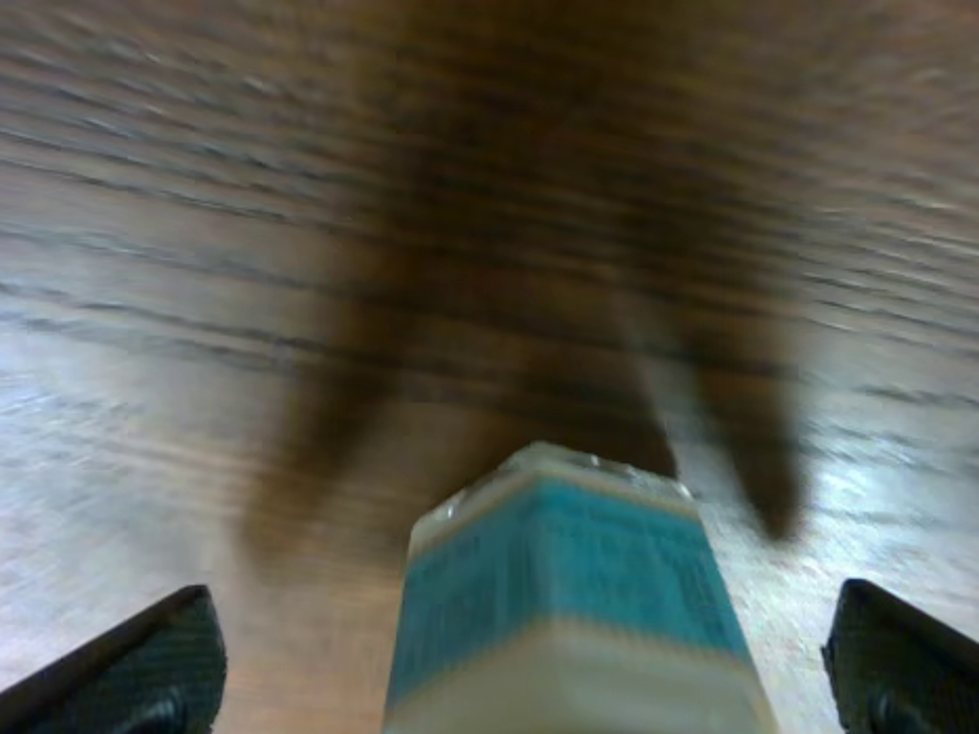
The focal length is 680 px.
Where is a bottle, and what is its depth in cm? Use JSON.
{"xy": [575, 653], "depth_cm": 6.2}
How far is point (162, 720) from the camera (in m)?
0.081
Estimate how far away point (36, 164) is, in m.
0.074
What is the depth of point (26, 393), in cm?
8.7
